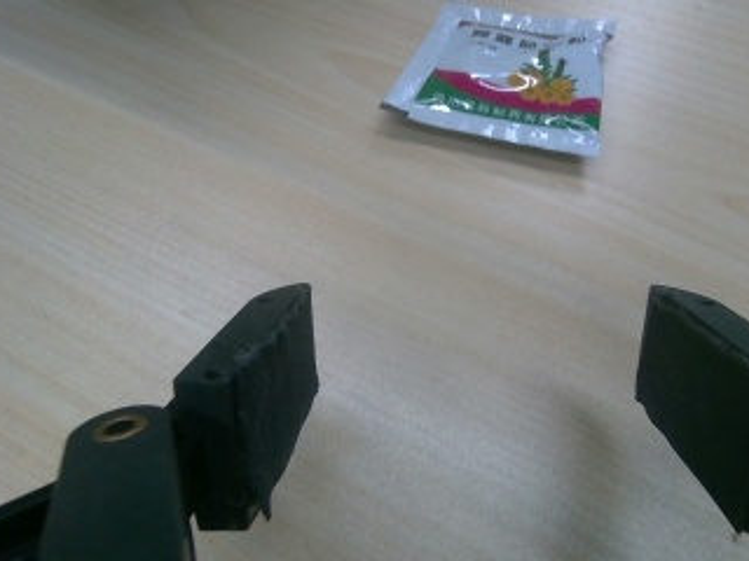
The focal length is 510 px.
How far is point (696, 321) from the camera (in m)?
0.08
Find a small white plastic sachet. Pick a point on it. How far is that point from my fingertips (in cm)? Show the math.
Where the fingertips would meet: at (470, 309), depth ~ 11.2 cm
Small white plastic sachet: at (502, 80), depth ~ 17.0 cm
Forward = object depth - fingertip depth = 17.0 - 11.2 = 5.8 cm
Right of the fingertips ~ 1.5 cm
Down from the fingertips ~ -7.3 cm
Distance = sqrt(forward**2 + right**2 + down**2) = sqrt(5.8**2 + 1.5**2 + (-7.3)**2) = 9.4 cm
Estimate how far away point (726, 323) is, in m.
0.08
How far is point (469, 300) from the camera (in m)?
0.13
